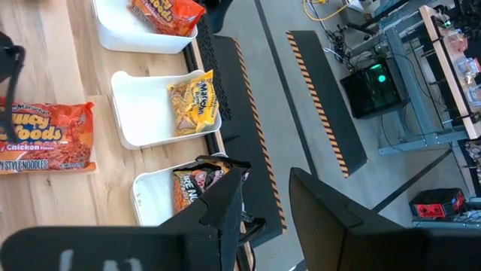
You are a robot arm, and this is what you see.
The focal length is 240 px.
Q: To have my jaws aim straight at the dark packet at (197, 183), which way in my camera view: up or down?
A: Down
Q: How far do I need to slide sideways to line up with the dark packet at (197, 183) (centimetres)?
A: 9.8 centimeters to the left
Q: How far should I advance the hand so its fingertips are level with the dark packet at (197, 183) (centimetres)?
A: 29.1 centimeters
